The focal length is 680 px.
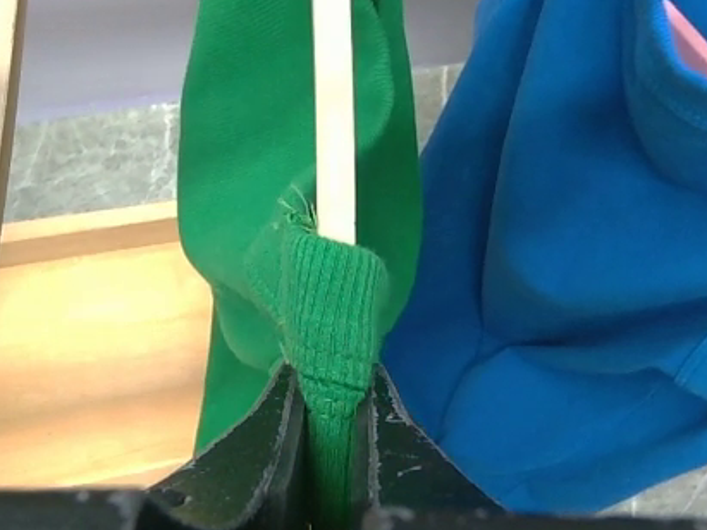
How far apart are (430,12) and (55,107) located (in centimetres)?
35.9

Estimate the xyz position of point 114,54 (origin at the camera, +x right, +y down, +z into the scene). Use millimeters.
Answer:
(-205, -181, 590)

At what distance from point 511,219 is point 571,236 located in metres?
0.035

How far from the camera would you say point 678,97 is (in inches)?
8.49

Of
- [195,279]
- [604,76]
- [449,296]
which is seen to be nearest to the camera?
[604,76]

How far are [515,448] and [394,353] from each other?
0.418 ft

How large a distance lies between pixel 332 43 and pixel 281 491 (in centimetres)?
8.3

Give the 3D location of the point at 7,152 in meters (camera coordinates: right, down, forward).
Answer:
(-0.107, -0.035, 0.210)

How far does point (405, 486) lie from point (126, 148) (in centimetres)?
60.1

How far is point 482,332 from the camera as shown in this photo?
1.603ft

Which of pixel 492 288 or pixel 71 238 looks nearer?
pixel 492 288

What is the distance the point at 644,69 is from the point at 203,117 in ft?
0.474

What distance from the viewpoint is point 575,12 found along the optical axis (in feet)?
0.855

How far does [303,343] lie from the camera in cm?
11.9

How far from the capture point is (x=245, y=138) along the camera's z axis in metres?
0.182

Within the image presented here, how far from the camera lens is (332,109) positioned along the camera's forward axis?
12.4 cm

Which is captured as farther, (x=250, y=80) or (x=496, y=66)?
(x=496, y=66)

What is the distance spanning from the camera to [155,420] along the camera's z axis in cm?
53.6

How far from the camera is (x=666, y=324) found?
1.024 ft

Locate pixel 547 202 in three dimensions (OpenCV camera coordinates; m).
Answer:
(0.097, -0.031, 0.335)

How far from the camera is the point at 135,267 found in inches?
22.77

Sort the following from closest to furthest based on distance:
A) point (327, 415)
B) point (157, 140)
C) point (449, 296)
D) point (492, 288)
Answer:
1. point (327, 415)
2. point (492, 288)
3. point (449, 296)
4. point (157, 140)

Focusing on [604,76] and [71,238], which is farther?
[71,238]
